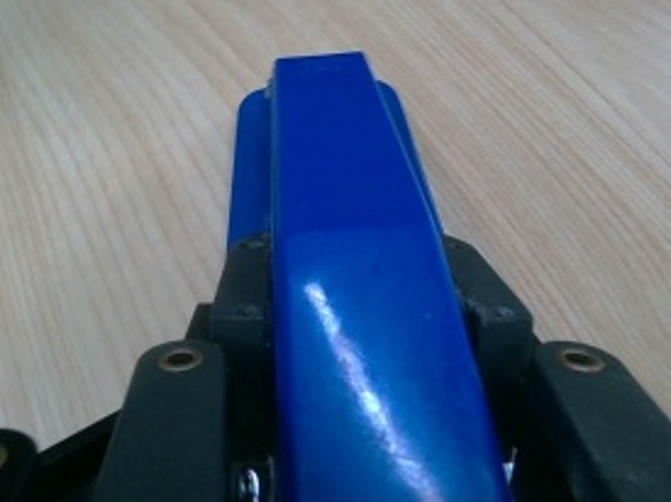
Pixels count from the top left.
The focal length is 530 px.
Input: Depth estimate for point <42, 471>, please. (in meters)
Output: 0.059 m.
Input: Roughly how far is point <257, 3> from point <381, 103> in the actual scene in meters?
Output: 0.113 m.
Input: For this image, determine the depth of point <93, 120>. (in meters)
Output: 0.168 m.
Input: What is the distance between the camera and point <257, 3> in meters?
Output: 0.200 m.
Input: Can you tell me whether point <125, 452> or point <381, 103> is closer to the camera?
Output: Point <125, 452>.
